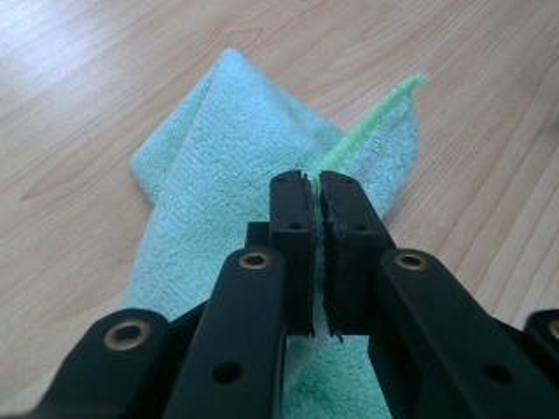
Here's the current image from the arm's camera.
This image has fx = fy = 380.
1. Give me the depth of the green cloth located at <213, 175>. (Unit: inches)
6.4 inches
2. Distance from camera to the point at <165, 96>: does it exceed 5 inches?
yes
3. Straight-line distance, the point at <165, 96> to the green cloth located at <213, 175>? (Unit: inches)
2.6 inches
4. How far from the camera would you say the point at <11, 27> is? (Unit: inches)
8.6 inches
